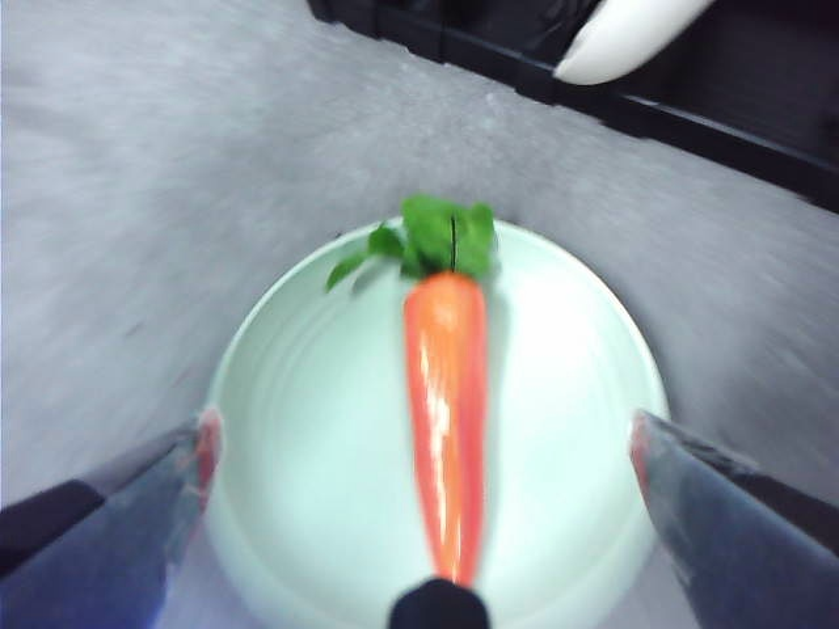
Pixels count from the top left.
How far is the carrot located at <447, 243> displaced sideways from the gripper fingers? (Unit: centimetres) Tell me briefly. About 0.8 cm right, I think.
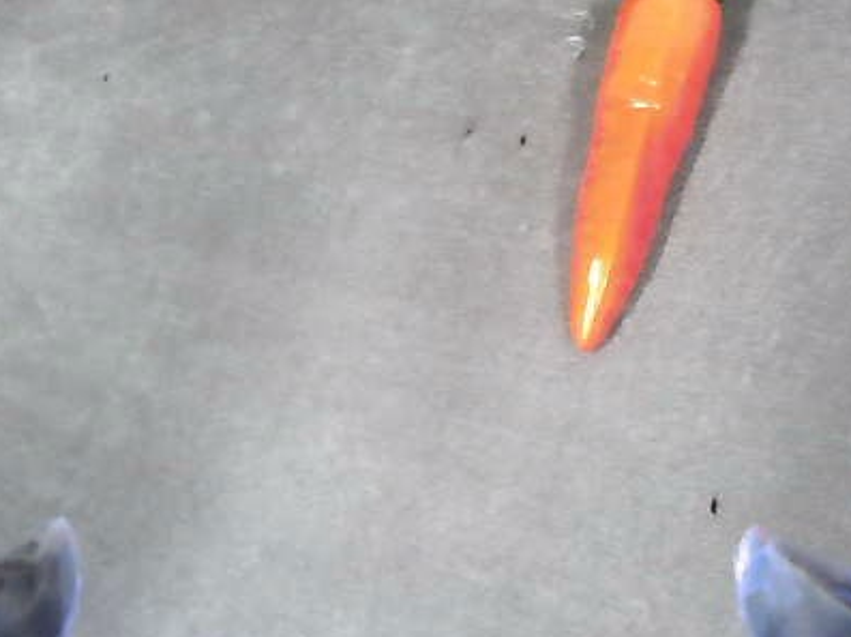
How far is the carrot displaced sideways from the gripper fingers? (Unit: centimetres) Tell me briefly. About 9.0 cm right, I think.
